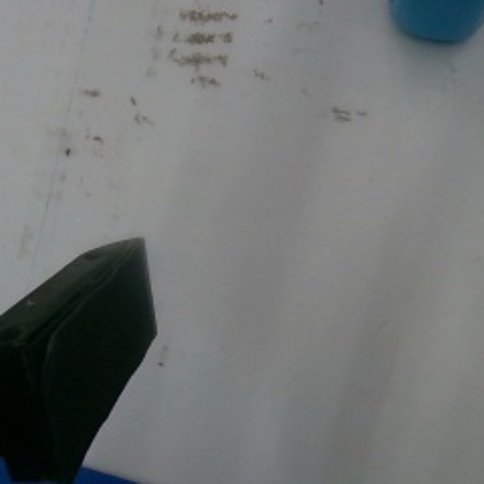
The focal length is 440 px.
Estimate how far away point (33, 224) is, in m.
0.22
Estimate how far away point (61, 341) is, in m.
0.06
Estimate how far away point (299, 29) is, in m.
0.21
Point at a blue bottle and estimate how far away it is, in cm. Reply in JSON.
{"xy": [426, 25], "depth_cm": 18.9}
